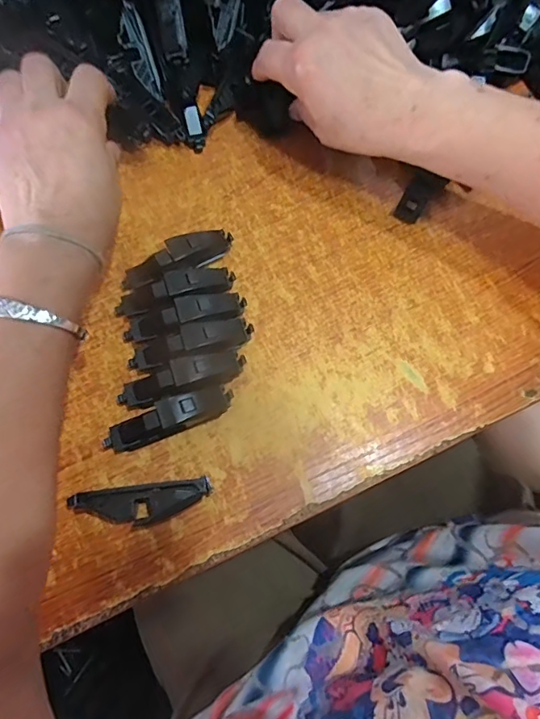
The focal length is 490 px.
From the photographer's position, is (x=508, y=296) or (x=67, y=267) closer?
(x=67, y=267)

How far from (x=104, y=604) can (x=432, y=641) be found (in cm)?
17.8

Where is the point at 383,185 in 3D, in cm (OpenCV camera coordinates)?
(8.8, -13.6, 37.8)

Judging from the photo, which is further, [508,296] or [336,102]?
[508,296]

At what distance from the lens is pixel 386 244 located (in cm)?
36.2

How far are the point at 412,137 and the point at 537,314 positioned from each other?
0.154m

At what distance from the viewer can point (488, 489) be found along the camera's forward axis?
18.55 inches

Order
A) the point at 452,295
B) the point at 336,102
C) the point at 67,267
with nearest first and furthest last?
the point at 67,267
the point at 336,102
the point at 452,295

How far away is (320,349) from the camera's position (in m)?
0.333

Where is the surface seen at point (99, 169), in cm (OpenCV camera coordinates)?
(-10.5, -11.7, 29.7)

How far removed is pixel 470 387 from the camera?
0.328 meters

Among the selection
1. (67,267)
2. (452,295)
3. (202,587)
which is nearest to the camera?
(67,267)

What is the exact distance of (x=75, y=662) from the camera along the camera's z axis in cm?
67.3

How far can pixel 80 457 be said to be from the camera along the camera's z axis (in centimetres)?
30.3

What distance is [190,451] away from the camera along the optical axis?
30.8cm

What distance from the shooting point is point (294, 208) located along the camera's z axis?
370 mm

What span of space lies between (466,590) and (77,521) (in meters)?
0.234

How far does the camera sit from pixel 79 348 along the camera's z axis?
32.6cm

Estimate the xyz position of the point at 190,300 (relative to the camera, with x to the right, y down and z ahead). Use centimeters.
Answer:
(-5.2, -3.9, 31.6)

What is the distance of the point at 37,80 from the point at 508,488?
0.512m

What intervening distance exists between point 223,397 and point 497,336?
7.73 inches

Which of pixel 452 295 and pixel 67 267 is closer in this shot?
pixel 67 267

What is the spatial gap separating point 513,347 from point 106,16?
0.388 metres
